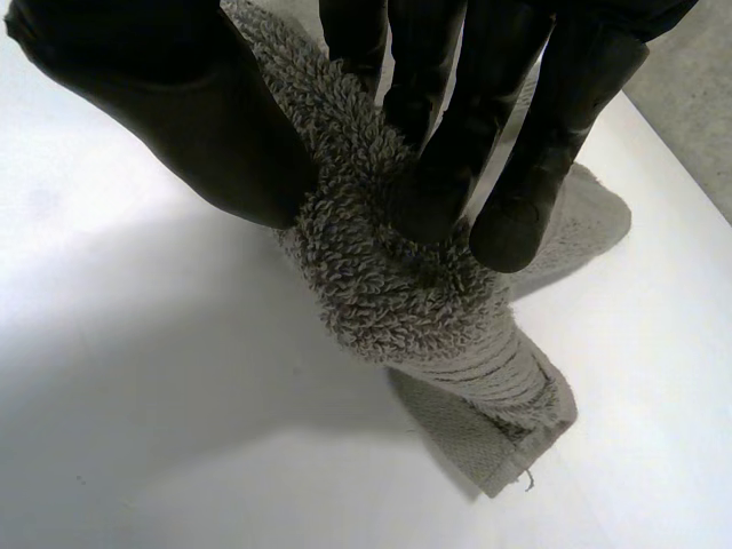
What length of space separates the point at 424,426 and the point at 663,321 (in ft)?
0.955

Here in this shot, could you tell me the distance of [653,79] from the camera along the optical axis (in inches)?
23.64

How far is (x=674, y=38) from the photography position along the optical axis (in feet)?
1.892

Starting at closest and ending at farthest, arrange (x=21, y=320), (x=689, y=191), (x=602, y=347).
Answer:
(x=21, y=320) < (x=602, y=347) < (x=689, y=191)

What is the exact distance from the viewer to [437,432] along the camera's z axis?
294 mm

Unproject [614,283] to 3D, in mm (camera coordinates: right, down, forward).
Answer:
(243, 12, 431)

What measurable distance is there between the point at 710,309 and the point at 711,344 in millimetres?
45

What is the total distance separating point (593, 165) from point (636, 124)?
0.482ft

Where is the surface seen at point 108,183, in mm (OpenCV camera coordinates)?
(-165, -57, 290)

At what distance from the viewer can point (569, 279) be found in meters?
0.409

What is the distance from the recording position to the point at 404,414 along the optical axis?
0.298m

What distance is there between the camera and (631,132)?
56.2 cm

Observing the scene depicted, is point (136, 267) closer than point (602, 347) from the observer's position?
Yes

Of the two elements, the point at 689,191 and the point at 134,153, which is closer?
the point at 134,153

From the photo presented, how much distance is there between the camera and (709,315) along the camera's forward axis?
46.6 cm

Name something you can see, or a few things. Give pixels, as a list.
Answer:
- towel [389,276]

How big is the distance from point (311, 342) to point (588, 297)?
26.6 centimetres

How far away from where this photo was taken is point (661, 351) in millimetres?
414
